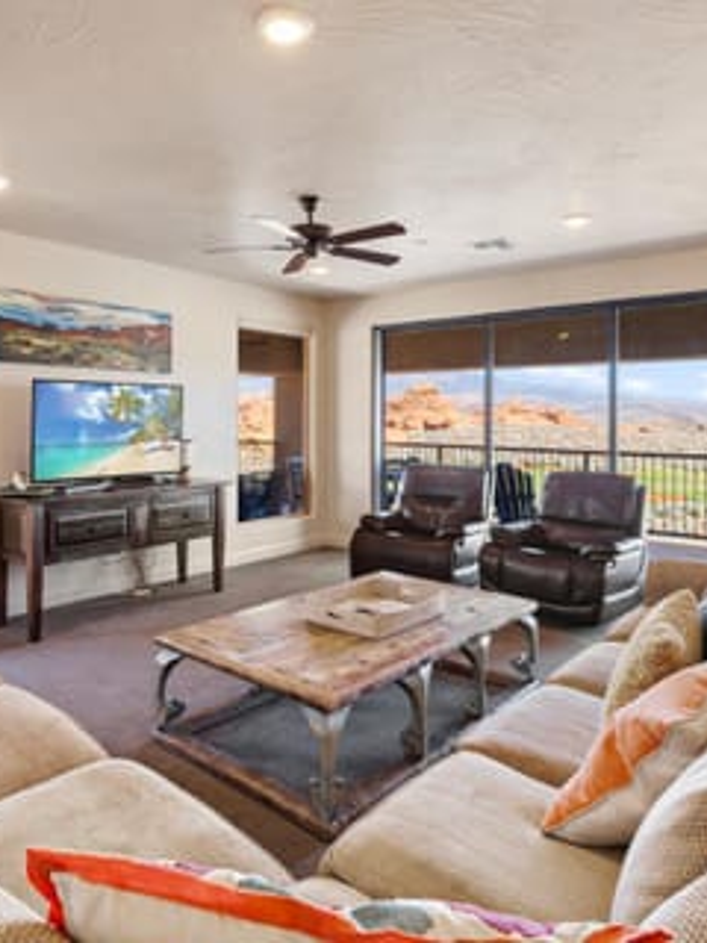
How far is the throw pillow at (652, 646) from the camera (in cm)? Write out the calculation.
Opposite edges: (691, 592), (604, 719)
Physical size ≈ 36.9 cm
Apparent size = √((691 - 604)² + (719 - 592)²) = 154 px
Focal length ≈ 700 px
Depth = focal length × physical size / apparent size = 700 × 36.9 / 154 = 167.7 cm
